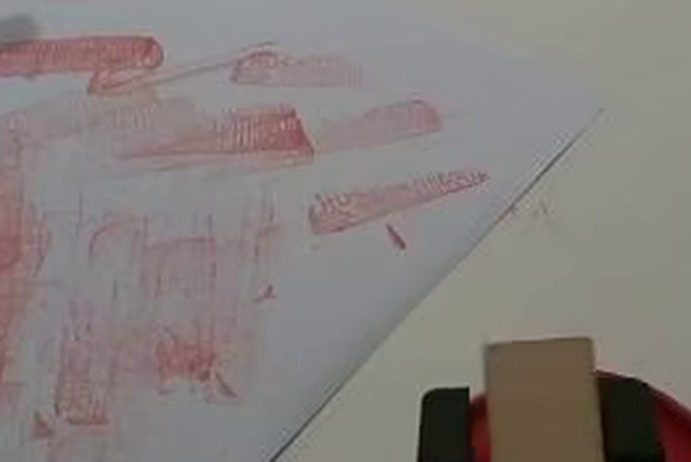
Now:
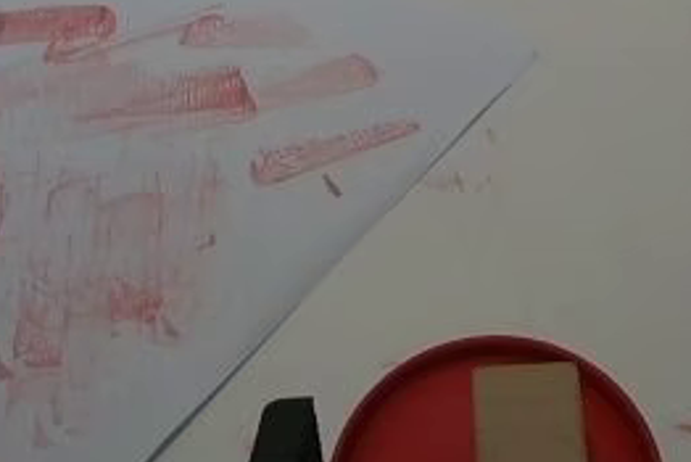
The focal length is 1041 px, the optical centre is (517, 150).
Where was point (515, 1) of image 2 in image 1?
[580, 48]
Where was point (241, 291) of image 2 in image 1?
[300, 347]
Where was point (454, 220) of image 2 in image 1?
[525, 277]
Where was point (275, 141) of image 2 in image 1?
[333, 186]
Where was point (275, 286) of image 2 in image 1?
[337, 343]
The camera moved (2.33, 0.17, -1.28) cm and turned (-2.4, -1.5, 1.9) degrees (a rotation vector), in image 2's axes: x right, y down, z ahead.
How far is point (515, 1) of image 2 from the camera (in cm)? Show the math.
Match in image 1: (580, 48)
Lens distortion: small
With the camera's turn undone = (580, 48) rotated by (2.4, 1.5, -1.9) degrees = (604, 1)
Parallax in x = 604 − 515 = 89 px
Pixels from centre = 604 − 517 = 87 px
Depth = (focal length × move right − pixels from centre × move ahead) ÷ parallax = (1041 × 2.33 − 87 × (-1.28)) ÷ 89 = (2425.53 − (-111.36)) ÷ 89 = 2536.89 ÷ 89 = 28.5 cm
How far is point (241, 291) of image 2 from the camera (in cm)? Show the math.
Match in image 1: (300, 347)
Lens distortion: small
With the camera's turn undone = (300, 347) rotated by (2.4, 1.5, -1.9) degrees = (336, 308)
Parallax in x = 336 − 241 = 95 px
Pixels from centre = 336 − 517 = -181 px
Depth = (focal length × move right − pixels from centre × move ahead) ÷ parallax = (1041 × 2.33 − (-181) × (-1.28)) ÷ 95 = (2425.53 − 231.68) ÷ 95 = 2193.85 ÷ 95 = 23.1 cm
